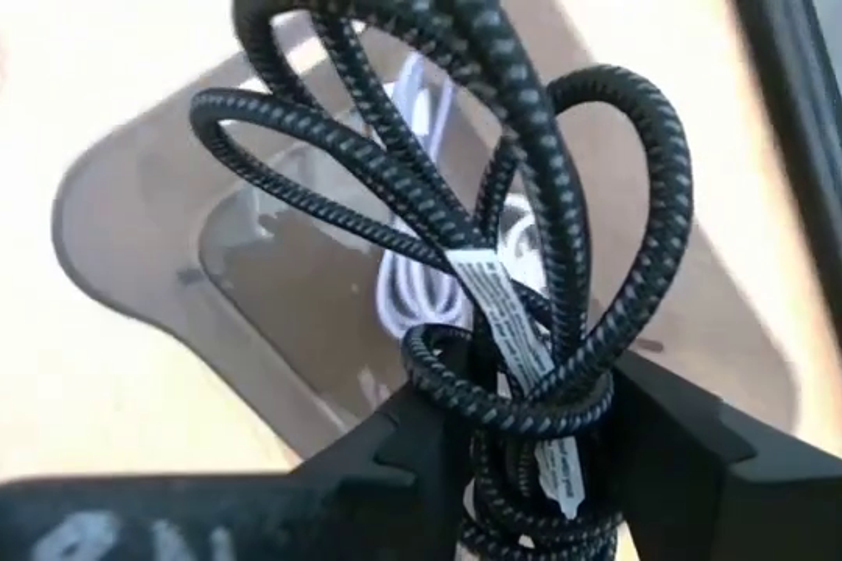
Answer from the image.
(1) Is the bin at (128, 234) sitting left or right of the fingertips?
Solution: Left
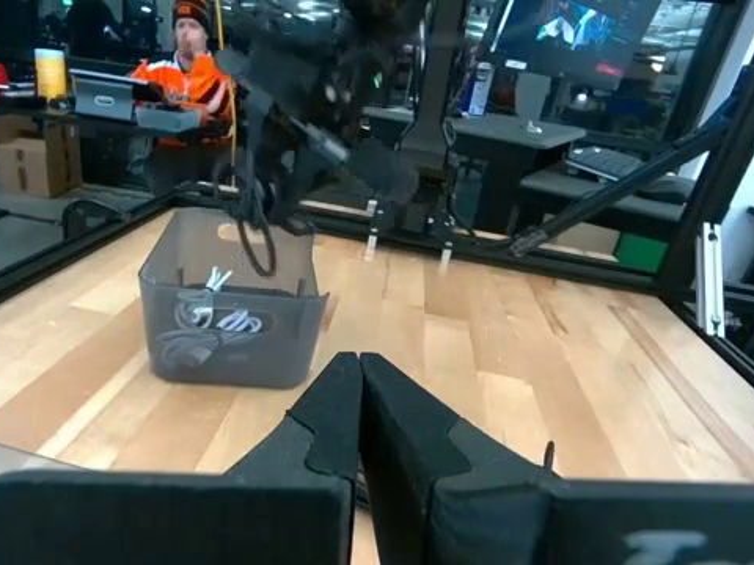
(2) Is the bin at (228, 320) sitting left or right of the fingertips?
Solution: Left
